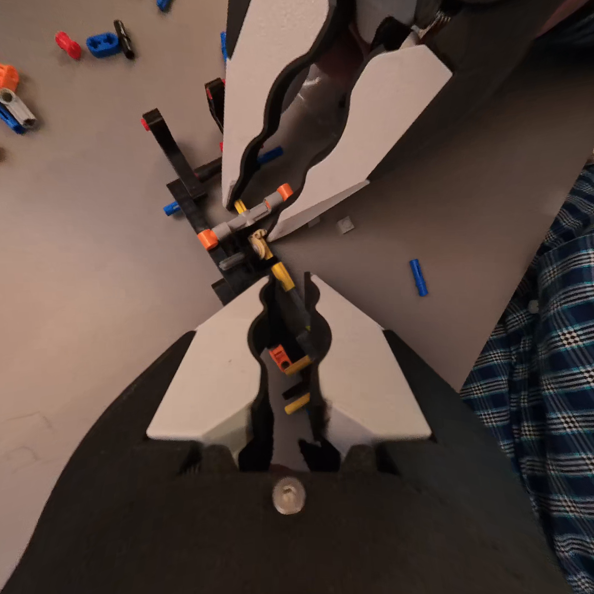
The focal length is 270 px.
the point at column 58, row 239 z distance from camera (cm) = 14.0
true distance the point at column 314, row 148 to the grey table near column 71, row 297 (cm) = 16.0
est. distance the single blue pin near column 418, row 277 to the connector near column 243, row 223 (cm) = 11.2
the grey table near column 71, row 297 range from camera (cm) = 14.1
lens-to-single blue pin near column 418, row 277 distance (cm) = 17.5
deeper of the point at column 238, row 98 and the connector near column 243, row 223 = connector near column 243, row 223
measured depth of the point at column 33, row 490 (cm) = 13.5
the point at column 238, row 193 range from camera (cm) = 14.5
